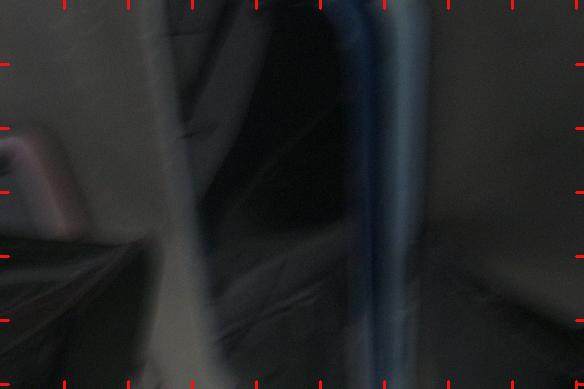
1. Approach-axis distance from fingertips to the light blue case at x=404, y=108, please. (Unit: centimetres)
Around 0.9 cm
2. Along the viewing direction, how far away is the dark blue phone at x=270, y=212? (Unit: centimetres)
Around 15.1 cm
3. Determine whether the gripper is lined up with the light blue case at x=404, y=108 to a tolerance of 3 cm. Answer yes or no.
No
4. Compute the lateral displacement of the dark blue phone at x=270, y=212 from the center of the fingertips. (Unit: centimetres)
Left 0.4 cm
